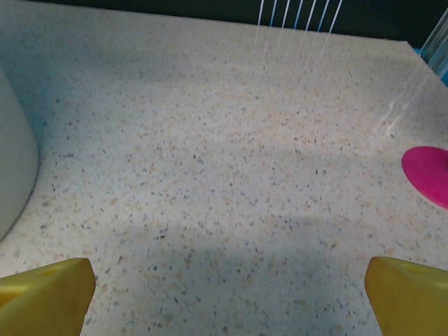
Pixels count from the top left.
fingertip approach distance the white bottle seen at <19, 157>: 0.09 m.
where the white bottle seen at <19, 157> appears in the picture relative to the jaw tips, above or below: Above.
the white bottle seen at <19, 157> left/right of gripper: Left.
